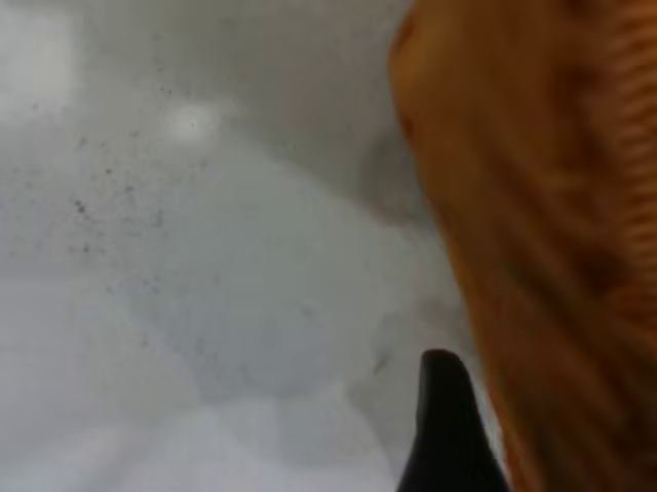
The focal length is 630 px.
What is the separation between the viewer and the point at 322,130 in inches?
6.28

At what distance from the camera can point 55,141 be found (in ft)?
0.461

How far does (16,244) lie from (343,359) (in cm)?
9.0

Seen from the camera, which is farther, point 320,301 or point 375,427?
point 375,427

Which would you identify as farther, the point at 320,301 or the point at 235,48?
the point at 320,301

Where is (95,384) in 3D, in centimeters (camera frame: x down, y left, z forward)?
(3.3, 6.1, 16.1)

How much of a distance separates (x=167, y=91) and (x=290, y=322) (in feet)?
0.224

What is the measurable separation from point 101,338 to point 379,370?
0.079 metres

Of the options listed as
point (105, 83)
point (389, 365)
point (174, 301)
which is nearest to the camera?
point (105, 83)

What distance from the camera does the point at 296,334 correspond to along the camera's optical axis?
0.176 metres

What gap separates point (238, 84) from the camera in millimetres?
149

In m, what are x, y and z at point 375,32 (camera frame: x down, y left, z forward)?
(-0.055, -0.010, 0.156)

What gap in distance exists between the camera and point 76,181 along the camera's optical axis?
0.144 m

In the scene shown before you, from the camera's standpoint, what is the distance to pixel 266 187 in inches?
6.27

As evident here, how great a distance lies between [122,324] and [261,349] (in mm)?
37

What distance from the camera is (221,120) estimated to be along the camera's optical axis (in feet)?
0.493

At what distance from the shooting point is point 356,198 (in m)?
0.168

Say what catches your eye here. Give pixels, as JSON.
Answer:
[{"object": "basket wall", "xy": [554, 206]}]
